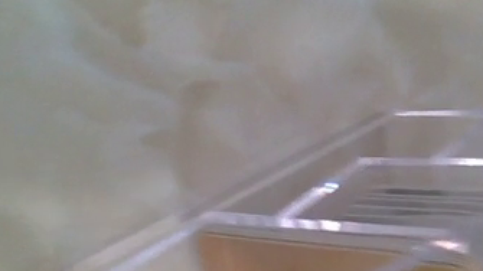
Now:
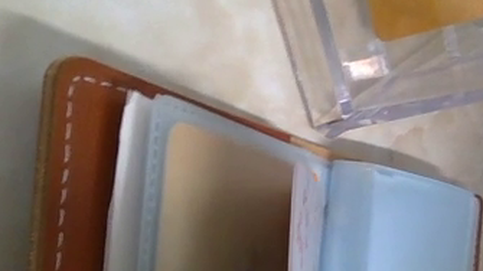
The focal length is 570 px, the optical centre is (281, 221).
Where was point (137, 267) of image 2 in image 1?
out of view
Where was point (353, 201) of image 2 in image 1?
out of view
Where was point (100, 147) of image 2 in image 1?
out of view
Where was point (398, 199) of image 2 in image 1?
out of view
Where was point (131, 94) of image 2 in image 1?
out of view
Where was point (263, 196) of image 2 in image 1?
out of view
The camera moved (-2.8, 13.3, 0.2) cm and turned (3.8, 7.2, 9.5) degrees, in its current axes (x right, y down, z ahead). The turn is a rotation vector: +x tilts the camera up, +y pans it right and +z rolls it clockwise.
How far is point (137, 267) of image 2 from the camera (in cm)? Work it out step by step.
Same point in image 1: out of view, so can't triangulate
Depth ≈ 8.9 cm
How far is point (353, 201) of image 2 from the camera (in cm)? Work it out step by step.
Same point in image 1: out of view, so can't triangulate
Depth ≈ 13.8 cm
